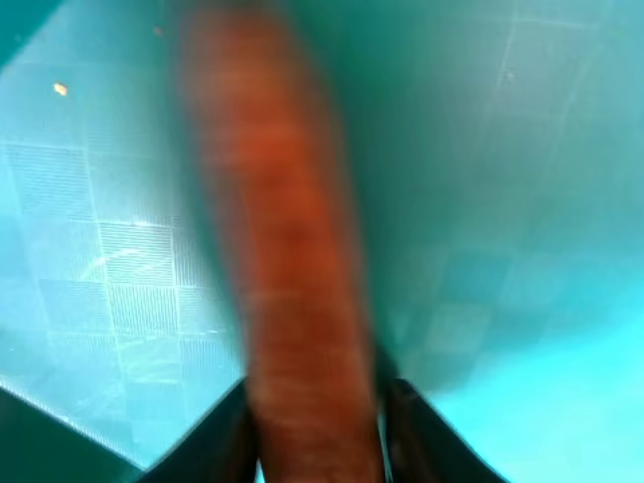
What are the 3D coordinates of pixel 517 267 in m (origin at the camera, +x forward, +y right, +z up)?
(0.084, 0.038, -0.005)

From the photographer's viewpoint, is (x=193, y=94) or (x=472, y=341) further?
(x=472, y=341)

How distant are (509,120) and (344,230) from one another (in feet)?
0.108

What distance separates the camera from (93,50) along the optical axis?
0.063 meters

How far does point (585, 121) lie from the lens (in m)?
0.072

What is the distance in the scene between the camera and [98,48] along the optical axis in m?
0.063

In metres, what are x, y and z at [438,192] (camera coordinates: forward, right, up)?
(0.077, 0.020, 0.009)

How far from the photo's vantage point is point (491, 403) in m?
0.101

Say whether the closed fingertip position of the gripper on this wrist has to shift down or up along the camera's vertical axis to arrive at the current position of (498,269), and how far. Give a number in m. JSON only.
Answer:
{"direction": "up", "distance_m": 0.029}

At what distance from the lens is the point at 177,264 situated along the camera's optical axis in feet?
0.265

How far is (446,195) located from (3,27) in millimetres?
72

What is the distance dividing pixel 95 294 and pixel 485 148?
0.076m

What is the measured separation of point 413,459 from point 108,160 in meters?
0.068

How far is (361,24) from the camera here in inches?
2.52

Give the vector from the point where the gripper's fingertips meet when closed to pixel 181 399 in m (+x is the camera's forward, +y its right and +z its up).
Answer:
(0.001, -0.031, -0.001)

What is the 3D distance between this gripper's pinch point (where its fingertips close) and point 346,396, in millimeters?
16

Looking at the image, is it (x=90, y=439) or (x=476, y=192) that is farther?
(x=90, y=439)

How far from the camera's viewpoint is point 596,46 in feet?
0.218

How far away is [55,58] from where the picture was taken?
0.063 m

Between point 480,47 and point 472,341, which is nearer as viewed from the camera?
point 480,47

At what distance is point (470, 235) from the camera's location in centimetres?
8.1

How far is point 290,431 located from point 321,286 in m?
0.028

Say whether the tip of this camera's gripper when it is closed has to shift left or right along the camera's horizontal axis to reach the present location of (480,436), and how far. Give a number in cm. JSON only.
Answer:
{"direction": "right", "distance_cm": 3.9}

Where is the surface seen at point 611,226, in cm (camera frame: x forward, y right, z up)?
(8.1, 5.4, 0.3)

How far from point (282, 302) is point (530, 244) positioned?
0.157 feet
